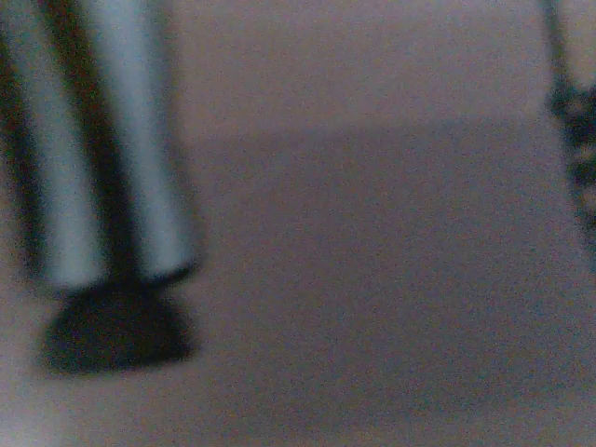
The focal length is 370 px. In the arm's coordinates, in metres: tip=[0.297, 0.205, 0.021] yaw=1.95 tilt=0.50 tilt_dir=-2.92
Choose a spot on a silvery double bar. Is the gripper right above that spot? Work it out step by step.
Silvery double bar: at (103, 140)
Spot straight below the gripper: (298, 344)
Error right in the image ≈ -0.054 m
Error up in the image ≈ 0.056 m
Image right, in the arm's axes = (cos(yaw), sin(yaw)) = (cos(1.95), sin(1.95)) = (-0.370, 0.929)
Image up, in the arm's axes = (-sin(yaw), cos(yaw)) = (-0.929, -0.370)
Move = error right * image right + error up * image up = -0.054 * (-0.370, 0.929) + 0.056 * (-0.929, -0.370) = (-0.032, -0.071) m
Target = tip + move = (0.297, 0.205) + (-0.032, -0.071) = (0.265, 0.134) m
Distance to move = sqrt((-0.032)^2 + (-0.071)^2) = 0.078 m
Lined up (within 0.02 m)? 0.078 >= 0.02, so no
